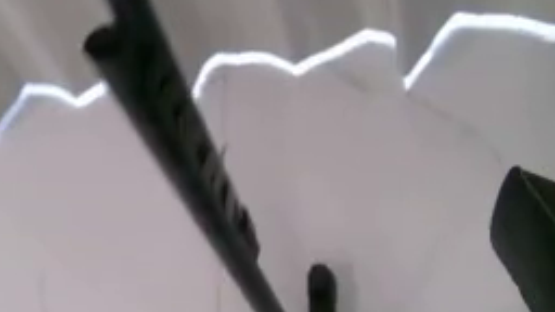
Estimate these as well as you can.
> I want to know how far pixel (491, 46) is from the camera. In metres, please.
The camera is 1.247 m from pixel (491, 46).
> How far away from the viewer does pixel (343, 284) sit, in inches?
I'd estimate 41.5 in.
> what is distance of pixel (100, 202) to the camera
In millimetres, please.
Pixel (100, 202) sits about 1220 mm away.
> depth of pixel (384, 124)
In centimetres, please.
It's 119.9 cm away.
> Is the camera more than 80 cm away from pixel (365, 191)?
Yes
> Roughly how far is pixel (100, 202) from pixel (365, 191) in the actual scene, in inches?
It comes to 18.1 in.
